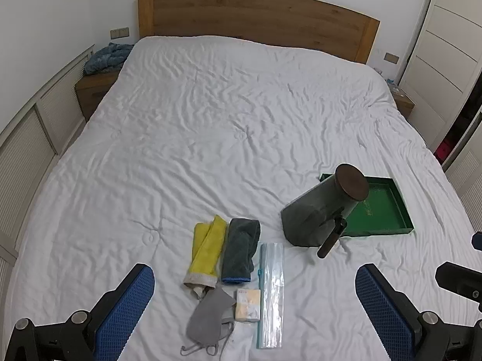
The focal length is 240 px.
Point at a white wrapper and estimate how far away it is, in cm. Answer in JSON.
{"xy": [238, 346], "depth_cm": 43.0}
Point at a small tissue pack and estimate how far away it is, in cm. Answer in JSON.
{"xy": [248, 305], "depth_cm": 48.8}
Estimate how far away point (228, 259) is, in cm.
50.8
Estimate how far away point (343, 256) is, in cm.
59.1
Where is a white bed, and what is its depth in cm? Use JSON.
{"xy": [212, 139], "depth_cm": 80.0}
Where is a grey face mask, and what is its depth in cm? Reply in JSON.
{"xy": [209, 319], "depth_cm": 45.5}
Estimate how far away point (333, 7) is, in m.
1.240
